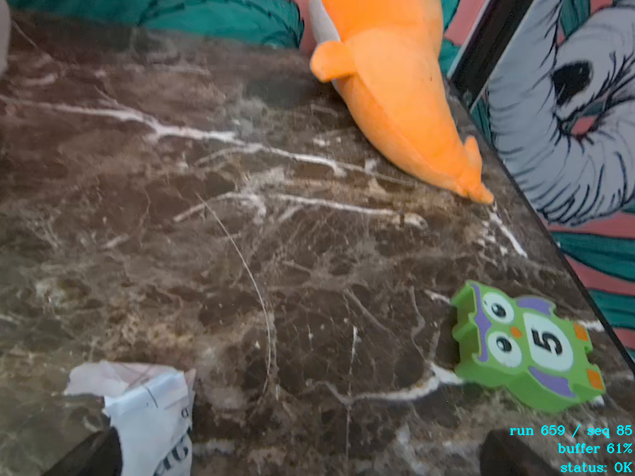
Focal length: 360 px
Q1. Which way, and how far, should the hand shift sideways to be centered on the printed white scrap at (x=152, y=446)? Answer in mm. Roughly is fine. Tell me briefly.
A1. 52 mm to the left, more or less.

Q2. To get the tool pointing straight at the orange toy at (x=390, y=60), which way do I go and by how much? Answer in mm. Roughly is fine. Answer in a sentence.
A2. Move 68 mm to the right and 81 mm up.

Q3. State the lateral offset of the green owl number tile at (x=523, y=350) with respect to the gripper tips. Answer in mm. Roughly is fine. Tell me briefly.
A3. Just about 115 mm to the right.

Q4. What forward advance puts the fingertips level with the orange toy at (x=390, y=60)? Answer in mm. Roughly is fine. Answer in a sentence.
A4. I'd say 220 mm.

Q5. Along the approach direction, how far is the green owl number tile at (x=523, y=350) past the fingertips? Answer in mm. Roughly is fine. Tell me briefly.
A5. 78 mm forward.

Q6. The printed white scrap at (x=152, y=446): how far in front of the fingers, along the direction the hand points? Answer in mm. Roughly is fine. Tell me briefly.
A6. 27 mm forward.

